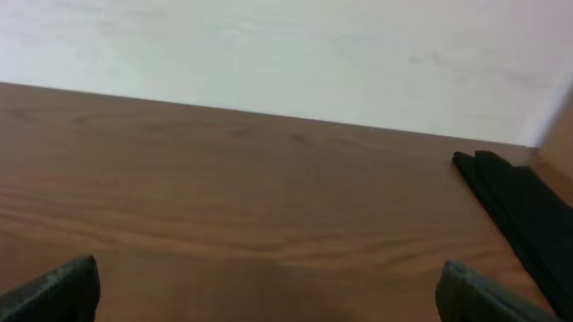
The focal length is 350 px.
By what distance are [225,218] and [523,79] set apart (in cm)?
56.3

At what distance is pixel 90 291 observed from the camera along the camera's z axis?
89 mm

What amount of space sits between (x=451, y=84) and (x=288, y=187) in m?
0.370

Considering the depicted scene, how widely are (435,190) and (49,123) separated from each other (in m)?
0.545

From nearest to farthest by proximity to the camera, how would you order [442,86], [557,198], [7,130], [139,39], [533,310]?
[533,310] < [7,130] < [557,198] < [139,39] < [442,86]

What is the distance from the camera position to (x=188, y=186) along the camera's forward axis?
0.397 m

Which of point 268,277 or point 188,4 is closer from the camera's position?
point 268,277

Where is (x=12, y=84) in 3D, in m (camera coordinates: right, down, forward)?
(-0.465, -0.130, 0.554)

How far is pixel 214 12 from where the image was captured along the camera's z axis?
52.9cm

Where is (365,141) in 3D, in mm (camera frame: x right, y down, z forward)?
(129, -31, 576)

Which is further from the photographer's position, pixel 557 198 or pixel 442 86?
pixel 442 86

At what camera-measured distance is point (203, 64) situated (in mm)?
569

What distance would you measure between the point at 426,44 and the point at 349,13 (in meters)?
0.139

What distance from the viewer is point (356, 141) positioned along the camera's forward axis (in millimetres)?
571

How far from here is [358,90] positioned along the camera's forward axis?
0.604 metres

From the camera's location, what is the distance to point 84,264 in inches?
3.43

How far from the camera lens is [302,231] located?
364mm
